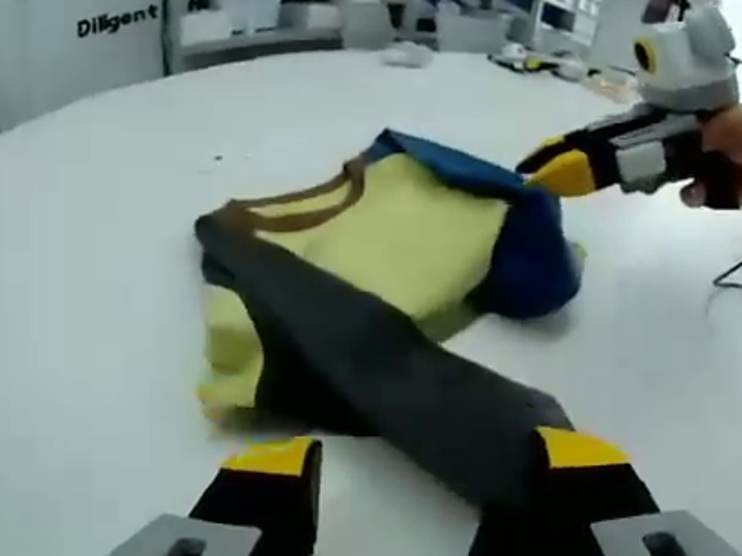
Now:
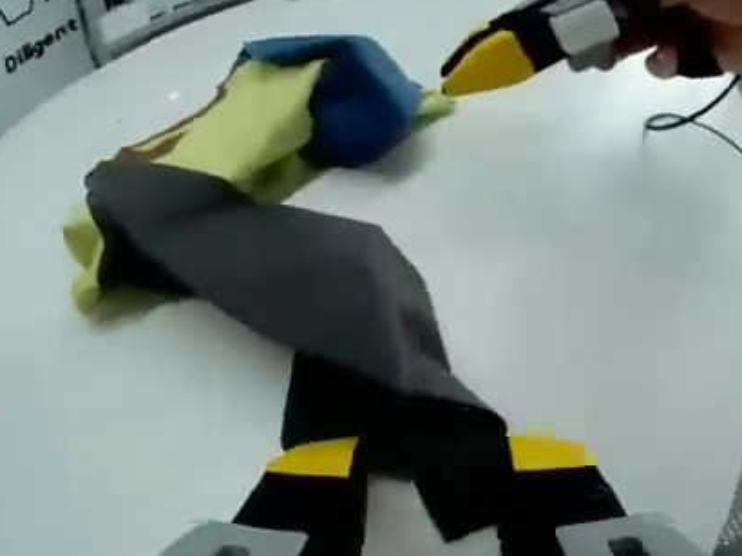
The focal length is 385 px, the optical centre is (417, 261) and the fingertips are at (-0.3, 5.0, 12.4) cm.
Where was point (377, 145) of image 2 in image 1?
[546, 305]
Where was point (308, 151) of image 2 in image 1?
[475, 293]
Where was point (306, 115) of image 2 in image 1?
[488, 259]
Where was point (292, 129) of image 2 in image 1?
[472, 270]
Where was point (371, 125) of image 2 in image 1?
[549, 287]
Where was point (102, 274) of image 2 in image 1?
[259, 396]
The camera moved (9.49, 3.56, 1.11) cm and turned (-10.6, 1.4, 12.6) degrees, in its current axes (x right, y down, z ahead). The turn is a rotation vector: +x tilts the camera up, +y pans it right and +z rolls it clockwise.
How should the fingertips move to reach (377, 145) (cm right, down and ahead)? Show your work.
Match in image 1: (546, 305)
Lens distortion: small
Without the rotation = (546, 305) rotated by (10.6, -1.4, -12.6) degrees = (535, 206)
Shift in x = 535 - 377 = 158 px
Pixels from centre = 535 - 417 = 118 px
Depth = (focal length * move right - pixels from centre * move ahead) / shift = (385 * 9.49 - 118 * 1.11) / 158 = (3653.65 - 130.98) / 158 = 3522.67 / 158 = 22.3 cm
Right of the camera: about -2.4 cm
Down from the camera: about -6.9 cm
From the fingertips = (right, down, depth) - fingertips = (-2.4, -6.9, 22.3) - (-0.3, 5.0, 12.4) = (-2.1, -11.9, 9.9) cm
Between the fingers? no
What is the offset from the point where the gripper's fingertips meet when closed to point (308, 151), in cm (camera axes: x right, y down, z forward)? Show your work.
Match in image 1: (475, 293)
Lens distortion: small
Without the rotation = (475, 293) rotated by (10.6, -1.4, -12.6) degrees = (463, 210)
Shift in x = 463 - 308 = 155 px
Pixels from centre = 463 - 417 = 46 px
Depth = (focal length * move right - pixels from centre * move ahead) / shift = (385 * 9.49 - 46 * 1.11) / 155 = (3653.65 - 51.06) / 155 = 3602.59 / 155 = 23.2 cm
Right of the camera: about -7.0 cm
Down from the camera: about -7.0 cm
From the fingertips = (right, down, depth) - fingertips = (-7.0, -7.0, 23.2) - (-0.3, 5.0, 12.4) = (-6.7, -12.0, 10.8) cm
Between the fingers? no
